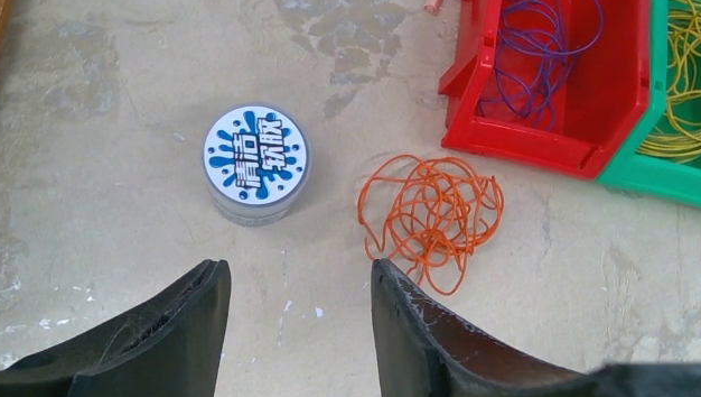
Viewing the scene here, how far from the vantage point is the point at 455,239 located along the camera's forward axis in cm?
36.3

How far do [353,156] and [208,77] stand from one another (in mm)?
121

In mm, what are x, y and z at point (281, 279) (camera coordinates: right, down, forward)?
(-48, 56, 331)

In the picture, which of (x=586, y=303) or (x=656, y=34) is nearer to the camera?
(x=656, y=34)

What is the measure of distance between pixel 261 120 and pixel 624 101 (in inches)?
9.70

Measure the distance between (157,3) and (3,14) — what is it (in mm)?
100

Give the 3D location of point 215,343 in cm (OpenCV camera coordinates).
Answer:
(-3.6, 3.8, 12.6)

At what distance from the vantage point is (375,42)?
38.0 centimetres

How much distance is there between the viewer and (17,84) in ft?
1.036

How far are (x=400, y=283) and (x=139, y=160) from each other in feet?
0.866

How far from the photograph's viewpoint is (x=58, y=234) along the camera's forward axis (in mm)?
305

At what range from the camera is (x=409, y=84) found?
14.94 inches

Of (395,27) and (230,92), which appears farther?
(395,27)

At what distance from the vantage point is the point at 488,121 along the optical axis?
13.18 inches

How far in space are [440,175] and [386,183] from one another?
0.136 ft

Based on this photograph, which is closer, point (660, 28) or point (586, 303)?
point (660, 28)

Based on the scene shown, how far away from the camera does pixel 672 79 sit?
1.288ft

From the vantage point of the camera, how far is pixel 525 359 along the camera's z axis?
7.8 cm

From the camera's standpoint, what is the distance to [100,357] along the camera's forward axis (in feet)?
0.235

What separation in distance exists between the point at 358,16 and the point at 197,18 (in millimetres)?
125

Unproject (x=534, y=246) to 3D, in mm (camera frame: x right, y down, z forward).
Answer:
(141, 36, 377)
